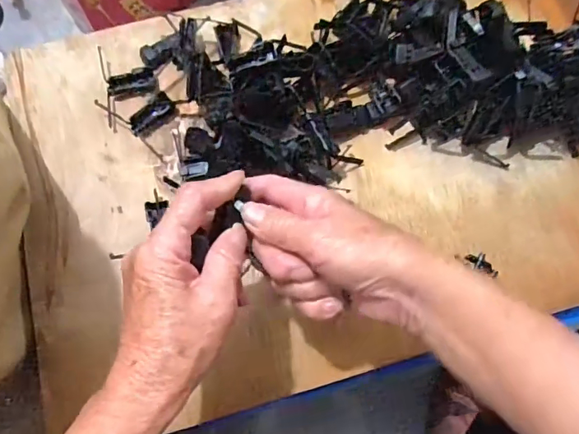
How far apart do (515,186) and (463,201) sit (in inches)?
2.08

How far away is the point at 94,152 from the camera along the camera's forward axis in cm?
45.8

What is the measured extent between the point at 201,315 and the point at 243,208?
0.077 m

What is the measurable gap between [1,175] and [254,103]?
21.1 centimetres

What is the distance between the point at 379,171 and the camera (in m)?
0.452

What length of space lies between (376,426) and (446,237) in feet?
1.165

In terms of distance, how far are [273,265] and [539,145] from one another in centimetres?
30.8

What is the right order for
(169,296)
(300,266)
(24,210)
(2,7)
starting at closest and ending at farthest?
(169,296), (300,266), (24,210), (2,7)

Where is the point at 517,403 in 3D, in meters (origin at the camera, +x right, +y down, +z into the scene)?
(0.119, 0.097, 0.250)

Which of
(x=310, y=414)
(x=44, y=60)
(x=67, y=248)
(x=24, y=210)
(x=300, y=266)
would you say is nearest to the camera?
(x=300, y=266)

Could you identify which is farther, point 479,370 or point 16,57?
point 16,57

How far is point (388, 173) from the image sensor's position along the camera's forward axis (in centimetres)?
45.0

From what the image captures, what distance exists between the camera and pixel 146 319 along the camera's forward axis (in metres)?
0.251

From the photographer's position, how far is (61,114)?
47.2cm

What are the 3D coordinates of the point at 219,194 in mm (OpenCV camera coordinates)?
(-42, -13, 285)

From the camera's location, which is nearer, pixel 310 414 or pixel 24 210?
pixel 24 210

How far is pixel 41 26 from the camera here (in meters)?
0.875

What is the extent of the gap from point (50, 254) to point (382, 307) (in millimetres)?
302

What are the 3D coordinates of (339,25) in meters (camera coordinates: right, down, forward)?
(0.051, -0.194, 0.488)

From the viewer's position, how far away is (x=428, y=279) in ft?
0.859

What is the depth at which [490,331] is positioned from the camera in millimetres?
253

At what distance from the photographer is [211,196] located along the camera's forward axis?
0.280m

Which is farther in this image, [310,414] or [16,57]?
[310,414]
